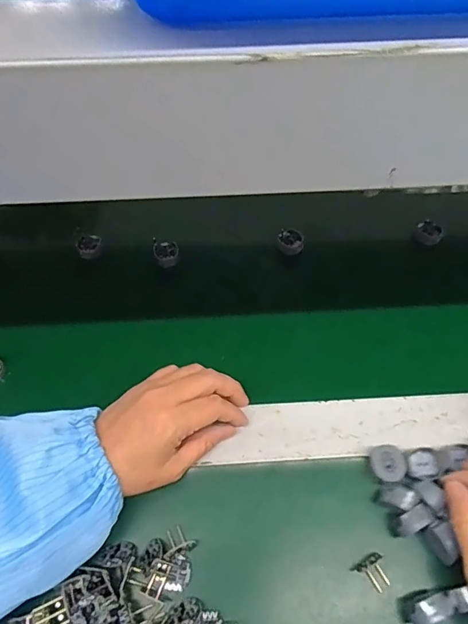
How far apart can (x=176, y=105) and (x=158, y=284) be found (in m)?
0.203

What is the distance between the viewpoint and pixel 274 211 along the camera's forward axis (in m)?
0.598

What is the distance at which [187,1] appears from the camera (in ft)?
0.467

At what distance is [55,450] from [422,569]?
282mm

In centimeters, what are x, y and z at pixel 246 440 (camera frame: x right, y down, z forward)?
(1.0, 10.8, 38.3)

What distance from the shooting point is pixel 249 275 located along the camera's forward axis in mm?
622

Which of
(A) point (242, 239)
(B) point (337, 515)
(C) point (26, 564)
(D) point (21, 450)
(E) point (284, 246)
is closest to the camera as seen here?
(C) point (26, 564)

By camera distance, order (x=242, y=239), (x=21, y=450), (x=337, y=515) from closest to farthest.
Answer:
(x=21, y=450) → (x=337, y=515) → (x=242, y=239)

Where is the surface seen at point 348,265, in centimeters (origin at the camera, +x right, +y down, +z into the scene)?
(16.2, -6.6, 64.4)

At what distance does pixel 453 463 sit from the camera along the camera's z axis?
14.39 inches

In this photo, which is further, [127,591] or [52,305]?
[52,305]

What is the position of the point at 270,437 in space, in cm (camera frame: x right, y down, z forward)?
(3.1, 10.6, 38.3)

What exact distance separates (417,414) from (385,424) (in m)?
0.030

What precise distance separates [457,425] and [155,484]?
0.255 metres

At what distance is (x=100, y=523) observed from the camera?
1.018 ft

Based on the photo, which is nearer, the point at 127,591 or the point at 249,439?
the point at 127,591

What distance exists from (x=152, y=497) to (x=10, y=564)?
0.109m

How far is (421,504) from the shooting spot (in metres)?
0.341

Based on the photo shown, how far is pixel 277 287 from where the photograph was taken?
0.639m

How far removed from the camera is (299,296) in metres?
0.652

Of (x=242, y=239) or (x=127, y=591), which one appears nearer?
(x=127, y=591)

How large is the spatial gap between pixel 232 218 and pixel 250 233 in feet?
0.111

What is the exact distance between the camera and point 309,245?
629 mm
